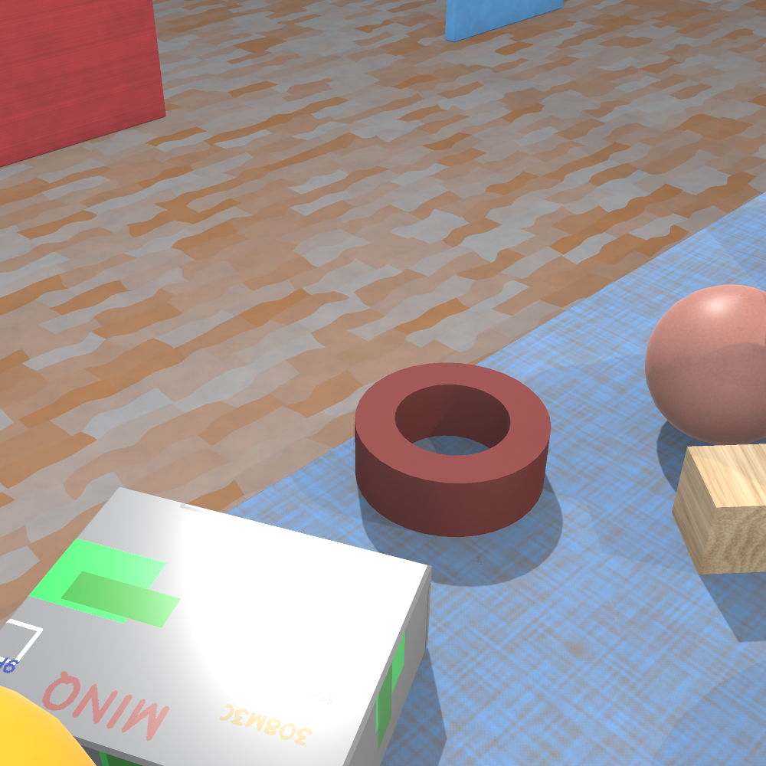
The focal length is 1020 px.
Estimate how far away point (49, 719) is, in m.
0.162
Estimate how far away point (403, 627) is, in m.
0.213
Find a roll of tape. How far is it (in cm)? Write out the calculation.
Pixel: (451, 481)
Edge pixels: (355, 449), (548, 449)
Size in pixels = 548 - 355 = 193 px
True size ≈ 5.2 cm
Depth = focal length × true size / size in pixels = 1020 × 5.2 / 193 = 27.5 cm
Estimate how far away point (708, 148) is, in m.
2.526
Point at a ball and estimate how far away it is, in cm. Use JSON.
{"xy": [711, 364], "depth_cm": 27.7}
